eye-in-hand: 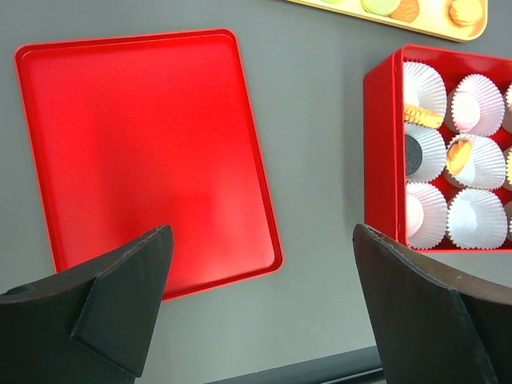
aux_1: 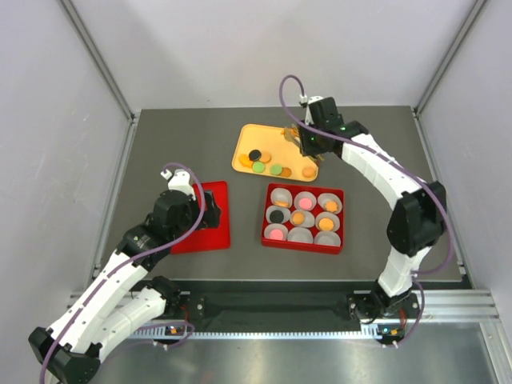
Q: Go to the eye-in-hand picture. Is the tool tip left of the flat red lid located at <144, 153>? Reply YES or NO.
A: NO
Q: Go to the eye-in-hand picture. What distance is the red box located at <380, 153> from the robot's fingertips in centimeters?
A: 21.6cm
